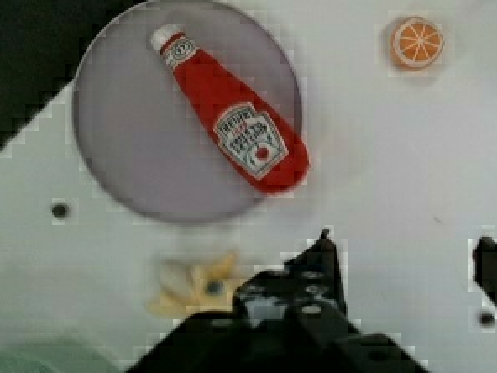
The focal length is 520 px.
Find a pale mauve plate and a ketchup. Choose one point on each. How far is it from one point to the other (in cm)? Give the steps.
Pale mauve plate: at (128, 138), depth ≈ 53.3 cm
Ketchup: at (235, 111), depth ≈ 49.3 cm
Gap in the image plane ≈ 11.8 cm
Depth gap = 53.3 − 49.3 = 4.0 cm
Distance = √(gap in the image plane² + depth gap²) = √(11.8² + 4.0²) = 12.5 cm
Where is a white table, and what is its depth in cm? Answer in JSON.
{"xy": [415, 138], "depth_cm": 55.3}
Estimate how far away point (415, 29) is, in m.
0.538
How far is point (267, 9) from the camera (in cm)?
53.4
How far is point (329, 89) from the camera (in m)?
0.546
